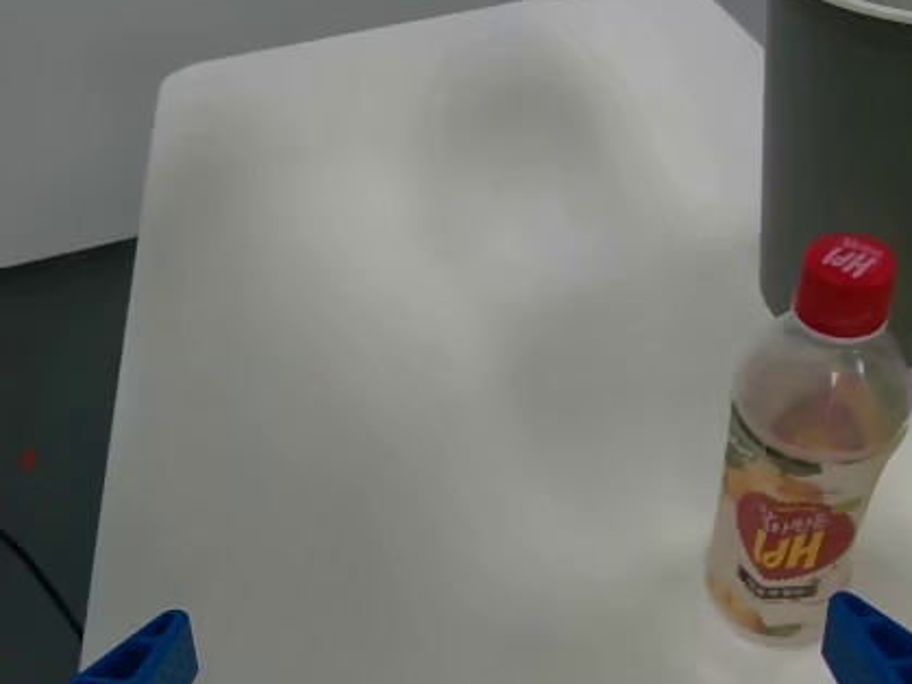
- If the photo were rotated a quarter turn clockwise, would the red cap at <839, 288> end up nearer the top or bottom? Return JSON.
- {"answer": "bottom"}
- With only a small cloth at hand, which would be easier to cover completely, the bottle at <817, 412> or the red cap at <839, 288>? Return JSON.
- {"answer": "the red cap"}
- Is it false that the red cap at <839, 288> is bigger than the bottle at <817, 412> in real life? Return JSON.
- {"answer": "yes"}
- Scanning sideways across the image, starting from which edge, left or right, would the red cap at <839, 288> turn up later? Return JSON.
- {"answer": "left"}
